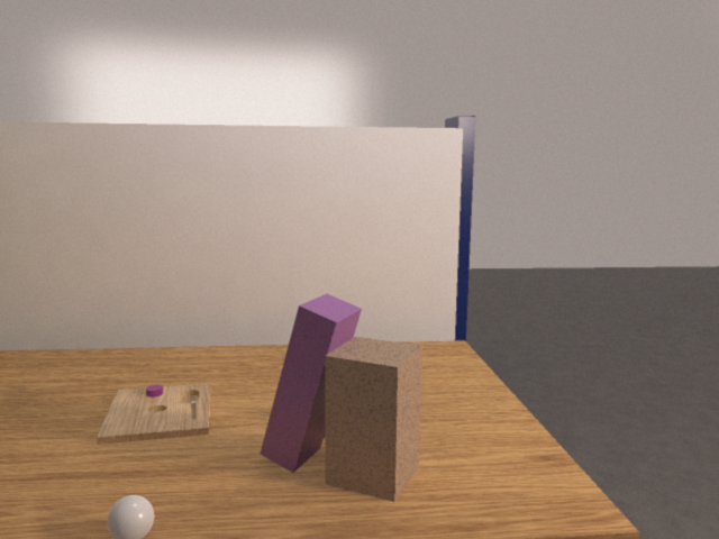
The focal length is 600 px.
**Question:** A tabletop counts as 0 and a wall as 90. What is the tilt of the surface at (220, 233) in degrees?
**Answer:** ~90°

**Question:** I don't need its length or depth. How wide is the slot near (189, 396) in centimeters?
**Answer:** ~2.7 cm

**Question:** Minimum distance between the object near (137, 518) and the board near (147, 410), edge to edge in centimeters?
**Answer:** ~19.5 cm

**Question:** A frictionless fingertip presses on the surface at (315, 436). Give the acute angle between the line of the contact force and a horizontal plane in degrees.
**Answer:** ~16°

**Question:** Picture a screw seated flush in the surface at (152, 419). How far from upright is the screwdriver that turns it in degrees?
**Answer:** ~0°

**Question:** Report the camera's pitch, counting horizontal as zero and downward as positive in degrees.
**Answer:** ~10°

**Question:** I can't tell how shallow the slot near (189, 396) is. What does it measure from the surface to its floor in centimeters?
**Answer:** ~0.9 cm

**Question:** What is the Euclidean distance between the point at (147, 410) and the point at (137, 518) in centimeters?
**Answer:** ~30.9 cm

